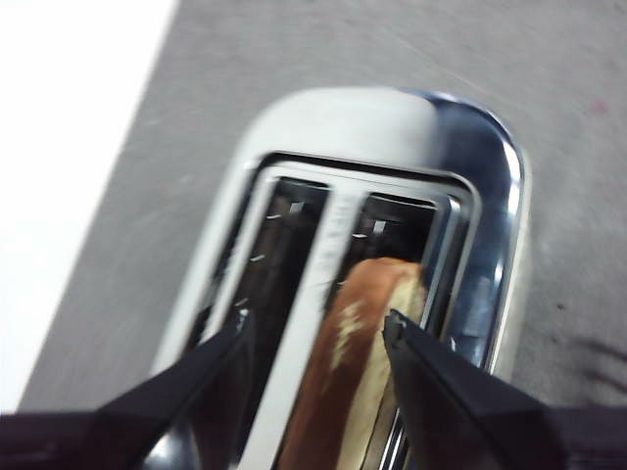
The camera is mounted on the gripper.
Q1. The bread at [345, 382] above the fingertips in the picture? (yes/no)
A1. No

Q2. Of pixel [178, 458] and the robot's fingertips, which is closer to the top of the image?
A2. The robot's fingertips

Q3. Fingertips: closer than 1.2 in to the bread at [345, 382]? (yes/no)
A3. No

